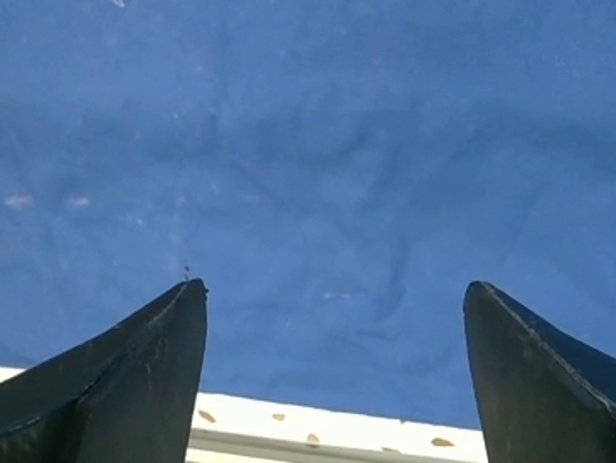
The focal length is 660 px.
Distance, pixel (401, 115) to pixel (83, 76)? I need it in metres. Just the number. 0.153
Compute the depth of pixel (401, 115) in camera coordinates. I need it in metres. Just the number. 0.272
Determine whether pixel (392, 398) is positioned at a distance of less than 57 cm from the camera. Yes
